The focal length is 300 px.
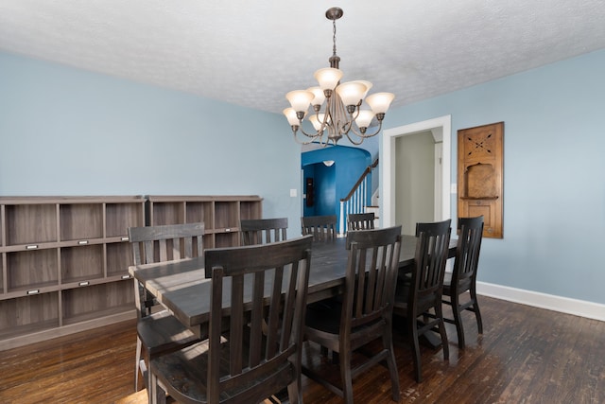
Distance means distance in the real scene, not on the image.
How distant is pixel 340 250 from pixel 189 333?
46.4 inches

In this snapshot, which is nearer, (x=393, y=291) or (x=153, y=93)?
(x=393, y=291)

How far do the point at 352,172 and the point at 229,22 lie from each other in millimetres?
5875

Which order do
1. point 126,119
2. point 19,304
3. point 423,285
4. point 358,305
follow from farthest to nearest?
point 126,119, point 19,304, point 423,285, point 358,305

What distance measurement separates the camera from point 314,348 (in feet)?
7.37

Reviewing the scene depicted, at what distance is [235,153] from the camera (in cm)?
395

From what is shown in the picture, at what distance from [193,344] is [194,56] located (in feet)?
7.59

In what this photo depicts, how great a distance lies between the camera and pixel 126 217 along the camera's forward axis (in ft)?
9.88

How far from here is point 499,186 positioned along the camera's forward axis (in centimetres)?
329

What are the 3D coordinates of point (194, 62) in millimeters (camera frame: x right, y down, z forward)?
(-989, -1270, 2727)

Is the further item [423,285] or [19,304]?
[19,304]

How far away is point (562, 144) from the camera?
288 cm

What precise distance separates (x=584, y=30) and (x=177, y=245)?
11.4ft

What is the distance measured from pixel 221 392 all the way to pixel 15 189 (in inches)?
108

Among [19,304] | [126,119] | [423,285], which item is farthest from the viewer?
[126,119]

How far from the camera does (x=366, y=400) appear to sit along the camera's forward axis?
1.65m

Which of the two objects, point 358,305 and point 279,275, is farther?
point 358,305

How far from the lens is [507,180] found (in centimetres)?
325

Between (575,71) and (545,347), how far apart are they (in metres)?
2.49

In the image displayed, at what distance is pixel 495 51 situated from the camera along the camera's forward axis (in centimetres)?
259

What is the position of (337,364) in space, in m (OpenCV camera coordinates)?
(0.24, 1.08, 1.99)

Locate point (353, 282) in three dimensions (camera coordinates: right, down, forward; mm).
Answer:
(244, 387, 1438)

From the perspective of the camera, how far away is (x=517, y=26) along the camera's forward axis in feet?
7.17
